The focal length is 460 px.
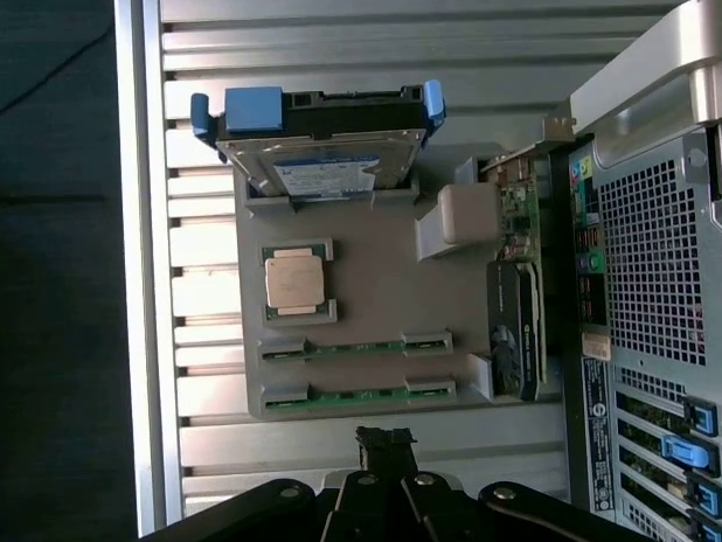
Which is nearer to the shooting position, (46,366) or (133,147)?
(133,147)

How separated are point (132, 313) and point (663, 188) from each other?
378 mm

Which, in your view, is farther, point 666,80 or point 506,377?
point 506,377

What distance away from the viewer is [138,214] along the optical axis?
0.368m

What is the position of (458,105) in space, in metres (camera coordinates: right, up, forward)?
(0.080, 0.136, 0.378)

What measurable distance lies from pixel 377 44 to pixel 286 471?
1.163 feet

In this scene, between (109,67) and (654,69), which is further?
(109,67)

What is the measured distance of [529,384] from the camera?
0.965 feet

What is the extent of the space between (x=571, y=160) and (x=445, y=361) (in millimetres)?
185

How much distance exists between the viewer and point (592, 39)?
38.4 centimetres

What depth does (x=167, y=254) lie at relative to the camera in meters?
0.368

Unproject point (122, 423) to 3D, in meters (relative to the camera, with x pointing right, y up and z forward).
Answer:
(-0.621, -0.397, 1.186)

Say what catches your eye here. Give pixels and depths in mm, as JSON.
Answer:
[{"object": "hard drive", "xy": [324, 162], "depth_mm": 255}, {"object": "upright expansion card", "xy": [515, 327], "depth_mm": 298}, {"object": "square silver processor", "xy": [299, 280], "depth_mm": 348}]

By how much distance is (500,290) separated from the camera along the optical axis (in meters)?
0.318

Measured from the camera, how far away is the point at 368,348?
1.173 ft

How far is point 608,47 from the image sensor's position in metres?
0.384

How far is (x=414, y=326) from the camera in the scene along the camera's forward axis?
363mm

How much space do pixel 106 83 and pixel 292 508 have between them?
4.708ft
